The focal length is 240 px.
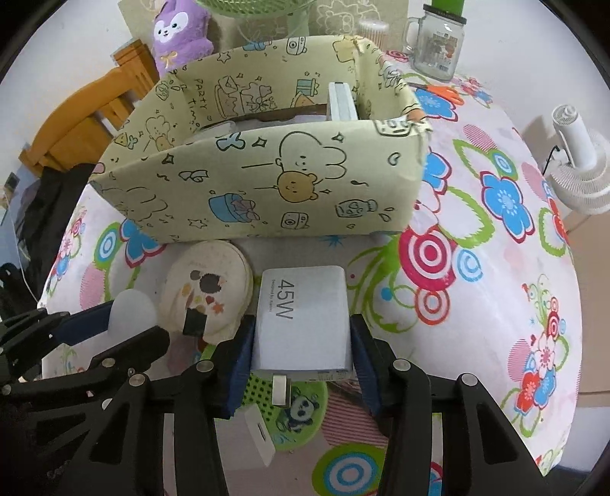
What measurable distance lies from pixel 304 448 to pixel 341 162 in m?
0.170

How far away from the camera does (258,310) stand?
111mm

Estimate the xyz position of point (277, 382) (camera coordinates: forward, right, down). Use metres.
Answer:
(0.091, -0.011, 0.052)

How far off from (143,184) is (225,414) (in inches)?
4.59

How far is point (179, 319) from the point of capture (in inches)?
5.72

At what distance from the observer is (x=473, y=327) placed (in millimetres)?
136

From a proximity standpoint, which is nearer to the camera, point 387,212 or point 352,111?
point 387,212

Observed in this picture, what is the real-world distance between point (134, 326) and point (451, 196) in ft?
0.860

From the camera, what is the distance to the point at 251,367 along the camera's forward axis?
0.094 metres

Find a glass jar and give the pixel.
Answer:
[438, 41]

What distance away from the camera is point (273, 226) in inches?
5.82

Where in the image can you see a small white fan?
(579, 168)

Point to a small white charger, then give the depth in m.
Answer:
[259,431], 0.110 m

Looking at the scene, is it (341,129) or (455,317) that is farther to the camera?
(455,317)

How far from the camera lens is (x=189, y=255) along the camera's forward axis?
16.8 cm

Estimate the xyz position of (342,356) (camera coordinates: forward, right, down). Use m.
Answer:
(0.093, 0.017, 0.040)

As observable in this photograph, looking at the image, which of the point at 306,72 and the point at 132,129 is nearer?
the point at 132,129

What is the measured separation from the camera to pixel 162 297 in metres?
0.156

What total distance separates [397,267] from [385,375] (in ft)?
0.336

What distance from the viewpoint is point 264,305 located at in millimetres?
112
